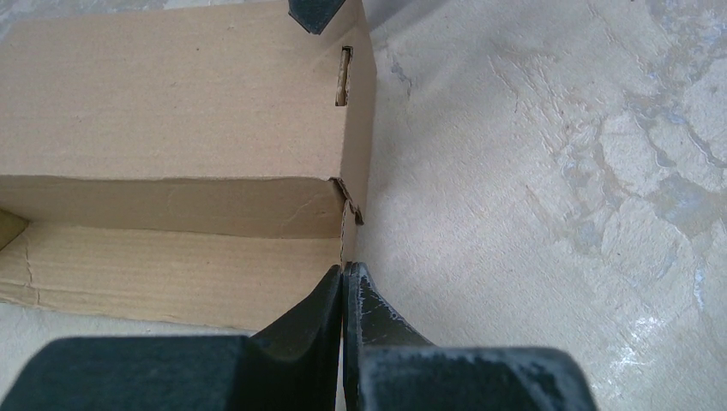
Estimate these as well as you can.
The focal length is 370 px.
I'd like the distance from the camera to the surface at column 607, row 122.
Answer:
around 0.181m
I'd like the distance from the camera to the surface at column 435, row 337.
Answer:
around 0.152m
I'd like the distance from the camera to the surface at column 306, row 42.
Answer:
around 0.154m
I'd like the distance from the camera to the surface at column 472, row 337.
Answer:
around 0.151m
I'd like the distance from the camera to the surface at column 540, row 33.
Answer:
around 0.209m
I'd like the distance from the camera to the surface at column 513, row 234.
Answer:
around 0.165m
